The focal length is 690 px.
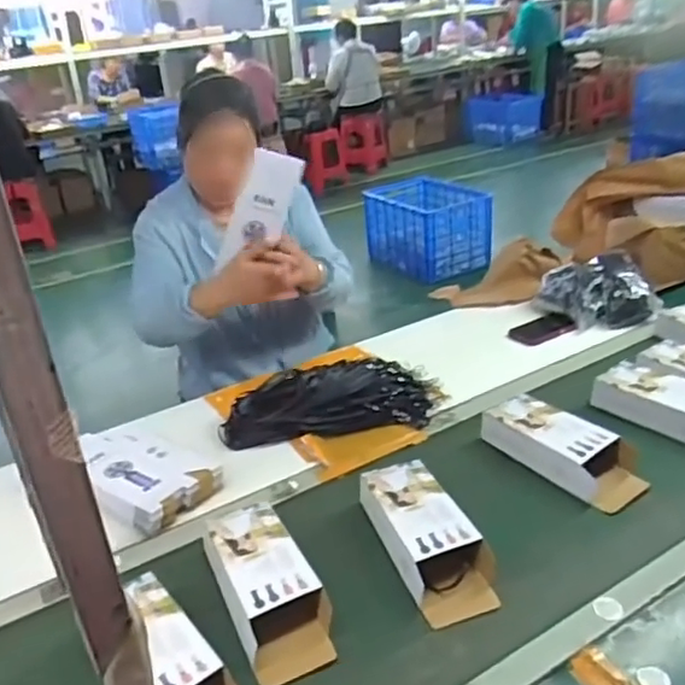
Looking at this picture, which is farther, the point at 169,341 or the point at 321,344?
the point at 321,344

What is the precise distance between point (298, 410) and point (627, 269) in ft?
2.64

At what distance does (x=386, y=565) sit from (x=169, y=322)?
68.7cm

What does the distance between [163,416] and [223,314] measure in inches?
11.97

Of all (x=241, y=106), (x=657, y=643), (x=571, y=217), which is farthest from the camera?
(x=571, y=217)

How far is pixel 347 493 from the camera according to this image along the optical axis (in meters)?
1.07

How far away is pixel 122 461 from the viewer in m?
1.10

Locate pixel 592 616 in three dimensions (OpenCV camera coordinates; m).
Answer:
(0.300, 0.329, 0.829)

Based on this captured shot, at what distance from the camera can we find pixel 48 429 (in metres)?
0.36

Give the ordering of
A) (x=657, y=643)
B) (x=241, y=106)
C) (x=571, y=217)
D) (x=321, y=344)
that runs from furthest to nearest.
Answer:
(x=571, y=217) > (x=321, y=344) > (x=241, y=106) > (x=657, y=643)

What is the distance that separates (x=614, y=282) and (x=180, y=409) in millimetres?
936

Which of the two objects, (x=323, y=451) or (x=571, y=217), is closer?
(x=323, y=451)

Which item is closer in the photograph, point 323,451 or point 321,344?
point 323,451

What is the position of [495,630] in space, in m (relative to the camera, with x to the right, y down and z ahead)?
(0.178, 0.336, 0.803)

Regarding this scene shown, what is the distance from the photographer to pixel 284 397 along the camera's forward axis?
1.24 m

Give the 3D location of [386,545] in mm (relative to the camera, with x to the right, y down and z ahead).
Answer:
(61, 282, 953)

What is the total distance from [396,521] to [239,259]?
1.953 ft

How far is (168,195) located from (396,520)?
91.7 centimetres

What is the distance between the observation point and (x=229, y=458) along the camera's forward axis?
113.1cm

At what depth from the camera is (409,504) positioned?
95.6 centimetres

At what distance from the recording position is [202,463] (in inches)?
42.98

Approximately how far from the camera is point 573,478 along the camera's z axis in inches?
40.52

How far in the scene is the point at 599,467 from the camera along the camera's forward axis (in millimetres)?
1025
